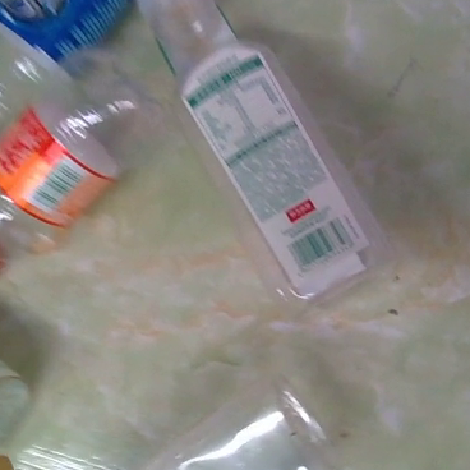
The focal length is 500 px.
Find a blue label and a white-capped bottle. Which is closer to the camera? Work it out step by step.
Blue label: at (63, 12), depth ≈ 27.0 cm
White-capped bottle: at (312, 235), depth ≈ 21.7 cm
Depths: 21.7 < 27.0
Answer: white-capped bottle
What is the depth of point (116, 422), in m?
0.287
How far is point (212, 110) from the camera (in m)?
0.234
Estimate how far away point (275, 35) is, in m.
0.301
